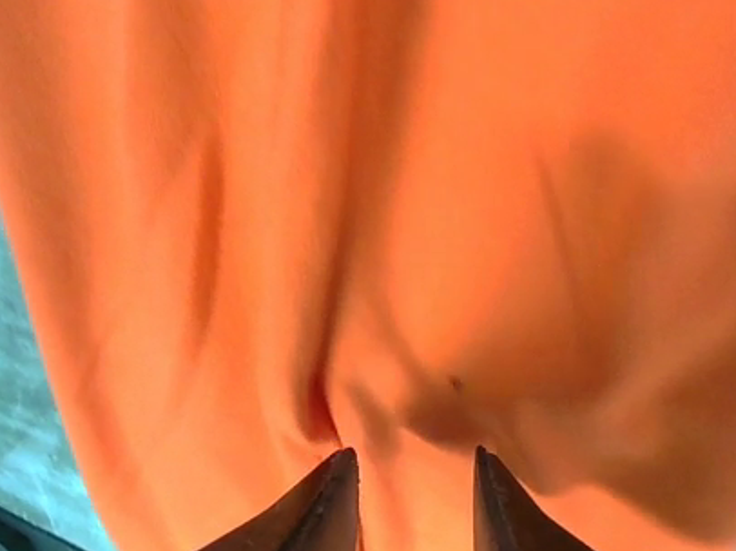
you're the gripper. is the orange fabric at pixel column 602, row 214 less than 5.6 in from your fingertips?
yes
